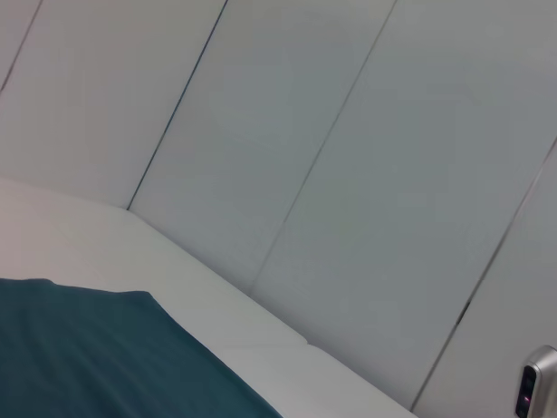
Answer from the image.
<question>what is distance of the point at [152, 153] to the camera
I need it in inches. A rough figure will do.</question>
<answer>50 inches.</answer>
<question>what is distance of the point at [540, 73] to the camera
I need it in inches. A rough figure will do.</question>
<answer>36 inches.</answer>
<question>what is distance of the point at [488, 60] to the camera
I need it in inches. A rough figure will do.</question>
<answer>38 inches.</answer>
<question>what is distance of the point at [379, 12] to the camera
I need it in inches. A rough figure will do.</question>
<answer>42 inches.</answer>
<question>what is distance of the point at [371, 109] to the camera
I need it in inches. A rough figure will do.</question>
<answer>41 inches.</answer>
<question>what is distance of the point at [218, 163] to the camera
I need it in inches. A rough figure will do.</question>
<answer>47 inches.</answer>
